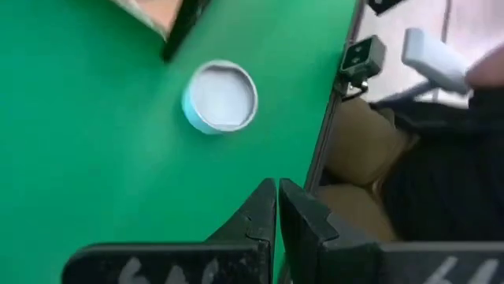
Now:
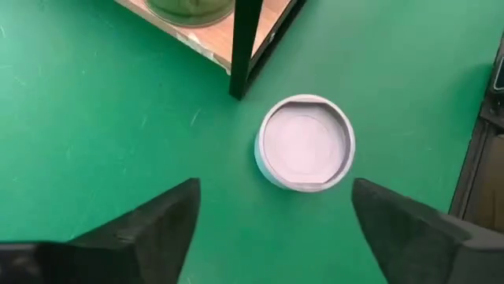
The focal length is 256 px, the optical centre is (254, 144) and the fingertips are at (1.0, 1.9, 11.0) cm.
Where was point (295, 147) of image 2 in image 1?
[216, 100]
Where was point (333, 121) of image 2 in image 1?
[242, 83]
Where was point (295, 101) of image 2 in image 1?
[217, 65]
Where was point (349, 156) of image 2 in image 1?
[253, 107]
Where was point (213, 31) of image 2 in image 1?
[152, 3]
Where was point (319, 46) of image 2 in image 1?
[230, 24]
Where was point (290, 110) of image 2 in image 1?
[213, 72]
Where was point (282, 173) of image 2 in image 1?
[208, 119]
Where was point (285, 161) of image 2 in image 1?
[209, 110]
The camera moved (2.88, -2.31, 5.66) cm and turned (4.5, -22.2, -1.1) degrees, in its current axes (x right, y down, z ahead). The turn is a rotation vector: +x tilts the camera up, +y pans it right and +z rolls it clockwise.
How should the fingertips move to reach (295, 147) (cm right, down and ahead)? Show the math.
Match in image 1: (216, 100)
Lens distortion: small
Without the rotation = (216, 100) rotated by (-4.5, 22.2, 1.1) degrees = (317, 120)
Parallax in y = 120 − 147 = -27 px
Pixels from centre = 120 − 144 = -24 px
Depth = (focal length × move down − pixels from centre × move ahead) / parallax = (256 × (-2.31) − (-24) × 5.66) / (-27) = (-591.36 − (-135.84)) / (-27) = -455.52 / (-27) = 16.9 cm
Right of the camera = (x − centre x) × depth / focal length = (295 − 254) × 16.9 / 256 = 2.7 cm
Down from the camera = (y − centre y) × depth / focal length = (147 − 144) × 16.9 / 256 = 0.2 cm
From the fingertips = (right, down, depth) − fingertips = (2.7, 0.2, 16.9) − (1.0, 1.9, 11.0) = (1.7, -1.7, 5.9) cm
Between the fingers? no
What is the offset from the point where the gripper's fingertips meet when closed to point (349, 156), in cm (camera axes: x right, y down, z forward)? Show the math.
Match in image 1: (253, 107)
Lens distortion: small
Without the rotation = (253, 107) rotated by (-4.5, 22.2, 1.1) degrees = (357, 127)
Parallax in y = 127 − 156 = -29 px
Pixels from centre = 127 − 144 = -17 px
Depth = (focal length × move down − pixels from centre × move ahead) / parallax = (256 × (-2.31) − (-17) × 5.66) / (-29) = (-591.36 − (-96.22)) / (-29) = -495.14 / (-29) = 17.1 cm
Right of the camera = (x − centre x) × depth / focal length = (349 − 254) × 17.1 / 256 = 6.3 cm
Down from the camera = (y − centre y) × depth / focal length = (156 − 144) × 17.1 / 256 = 0.8 cm
From the fingertips = (right, down, depth) − fingertips = (6.3, 0.8, 17.1) − (1.0, 1.9, 11.0) = (5.3, -1.1, 6.1) cm
Between the fingers? no
